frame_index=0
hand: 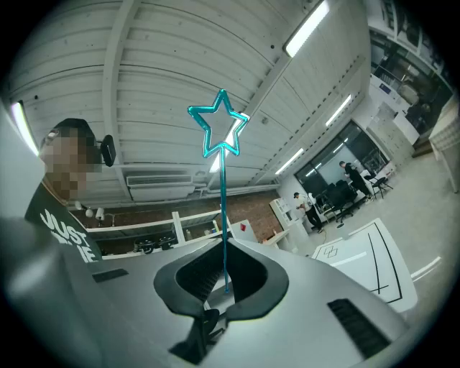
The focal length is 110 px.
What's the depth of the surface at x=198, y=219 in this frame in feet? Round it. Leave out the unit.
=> 7
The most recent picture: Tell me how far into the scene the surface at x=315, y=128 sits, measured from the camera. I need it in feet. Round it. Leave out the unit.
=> 9
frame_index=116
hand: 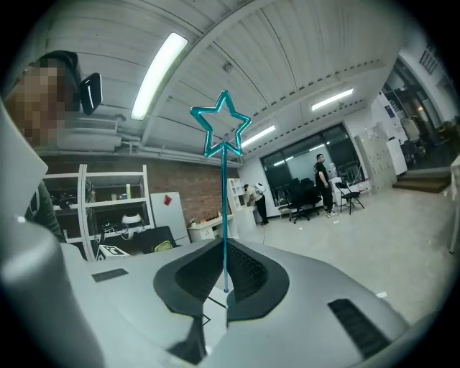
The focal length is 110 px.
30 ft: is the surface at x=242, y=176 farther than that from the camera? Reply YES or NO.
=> NO
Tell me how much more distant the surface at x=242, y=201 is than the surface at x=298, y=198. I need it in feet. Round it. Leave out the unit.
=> 4
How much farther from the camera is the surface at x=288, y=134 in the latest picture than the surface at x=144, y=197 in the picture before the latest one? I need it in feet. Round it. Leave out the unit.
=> 5
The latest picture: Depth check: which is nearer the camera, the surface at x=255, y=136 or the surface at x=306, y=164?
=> surface at x=255, y=136
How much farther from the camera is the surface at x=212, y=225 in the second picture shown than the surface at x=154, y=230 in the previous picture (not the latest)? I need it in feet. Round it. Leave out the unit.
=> 2
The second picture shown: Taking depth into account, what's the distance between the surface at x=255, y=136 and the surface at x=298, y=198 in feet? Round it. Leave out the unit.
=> 8
